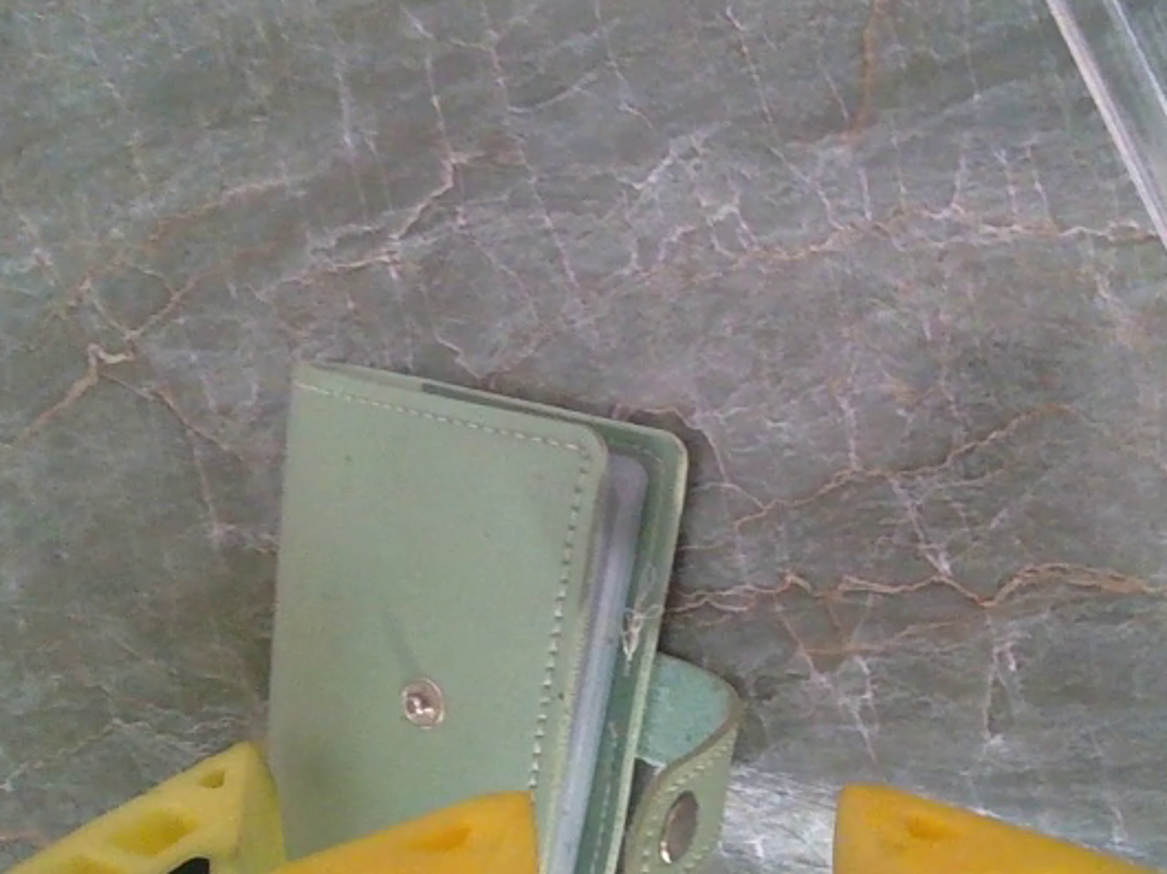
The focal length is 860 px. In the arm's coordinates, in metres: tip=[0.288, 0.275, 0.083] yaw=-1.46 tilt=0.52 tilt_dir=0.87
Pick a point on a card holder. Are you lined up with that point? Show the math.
Card holder: at (439, 606)
Where the gripper would land: (813, 668)
Error right in the image ≈ -0.058 m
Error up in the image ≈ 0.012 m
Image right, in the arm's axes = (cos(yaw), sin(yaw)) = (cos(-1.46), sin(-1.46)) = (0.111, -0.994)
Image up, in the arm's axes = (-sin(yaw), cos(yaw)) = (0.994, 0.111)
Move = error right × image right + error up × image up = -0.058 × (0.111, -0.994) + 0.012 × (0.994, 0.111) = (0.005, 0.059) m
Goal = tip + move = (0.288, 0.275) + (0.005, 0.059) = (0.293, 0.334) m
Length of the move = √(0.005² + 0.059²) = 0.059 m
Lined up (within 0.02 m)? 0.059 ≥ 0.02, so no
